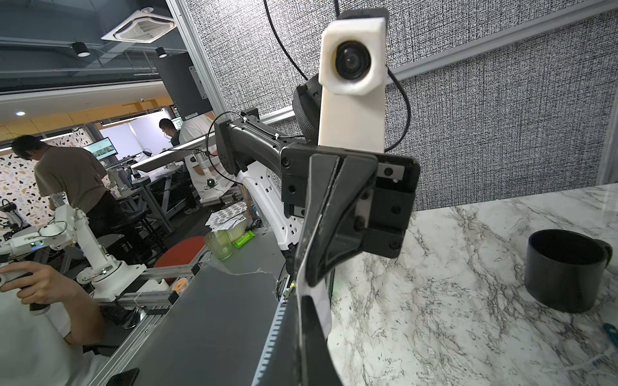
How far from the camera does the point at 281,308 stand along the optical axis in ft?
1.826

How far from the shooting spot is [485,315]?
1.298 ft

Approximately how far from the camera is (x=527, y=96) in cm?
56.7

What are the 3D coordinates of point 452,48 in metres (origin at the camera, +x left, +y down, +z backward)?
(-0.392, -0.336, -0.559)

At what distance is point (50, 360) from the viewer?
0.686m

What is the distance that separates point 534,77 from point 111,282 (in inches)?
57.10

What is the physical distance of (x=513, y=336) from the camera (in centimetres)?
35.7

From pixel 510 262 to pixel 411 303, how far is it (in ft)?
0.754

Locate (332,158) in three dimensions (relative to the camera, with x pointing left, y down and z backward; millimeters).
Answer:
(-21, -18, -144)

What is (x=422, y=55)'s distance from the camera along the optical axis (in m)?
0.584

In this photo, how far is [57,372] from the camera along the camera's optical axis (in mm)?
697

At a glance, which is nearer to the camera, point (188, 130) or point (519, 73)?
point (519, 73)

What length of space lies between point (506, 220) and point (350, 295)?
0.445 m

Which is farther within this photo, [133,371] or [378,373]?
[133,371]

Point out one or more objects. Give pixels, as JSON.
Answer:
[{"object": "black cup", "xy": [565, 270]}]

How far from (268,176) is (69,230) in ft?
2.618

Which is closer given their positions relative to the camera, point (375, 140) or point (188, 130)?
point (375, 140)

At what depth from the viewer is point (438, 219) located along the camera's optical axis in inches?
25.33
